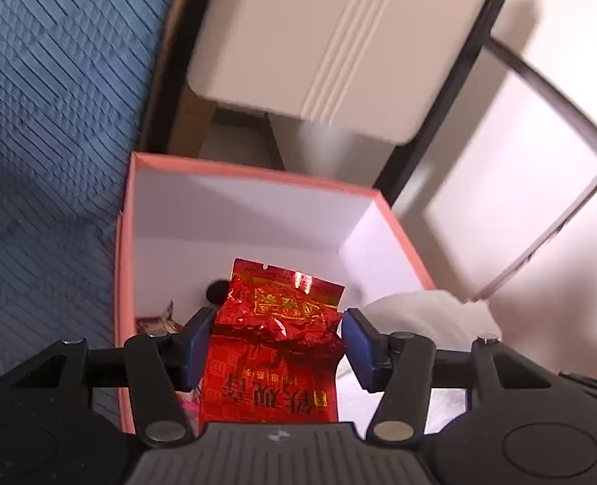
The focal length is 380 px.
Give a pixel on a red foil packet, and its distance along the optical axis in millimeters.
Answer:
[274, 367], 138 millimeters

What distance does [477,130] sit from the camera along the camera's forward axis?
540 millimetres

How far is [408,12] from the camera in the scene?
347mm

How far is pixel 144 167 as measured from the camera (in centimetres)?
34.8

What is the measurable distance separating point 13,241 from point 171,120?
221 mm

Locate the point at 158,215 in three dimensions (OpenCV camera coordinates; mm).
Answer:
(-153, -29, 401)

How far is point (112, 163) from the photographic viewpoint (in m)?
0.358

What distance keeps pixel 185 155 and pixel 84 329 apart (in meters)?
0.703

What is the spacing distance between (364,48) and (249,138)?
988 mm

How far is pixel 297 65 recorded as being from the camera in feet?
1.170

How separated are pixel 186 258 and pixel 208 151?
0.795m

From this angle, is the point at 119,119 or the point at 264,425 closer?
the point at 264,425

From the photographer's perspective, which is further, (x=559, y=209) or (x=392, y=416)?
(x=559, y=209)

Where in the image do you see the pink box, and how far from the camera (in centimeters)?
(246, 171), 40.1 centimeters

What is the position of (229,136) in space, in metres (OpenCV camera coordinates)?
(-0.234, -0.360, 1.264)

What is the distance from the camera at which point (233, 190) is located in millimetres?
413

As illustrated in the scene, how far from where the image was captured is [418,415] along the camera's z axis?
67mm

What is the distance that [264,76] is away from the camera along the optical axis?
35.4cm

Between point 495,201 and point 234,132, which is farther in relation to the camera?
point 234,132
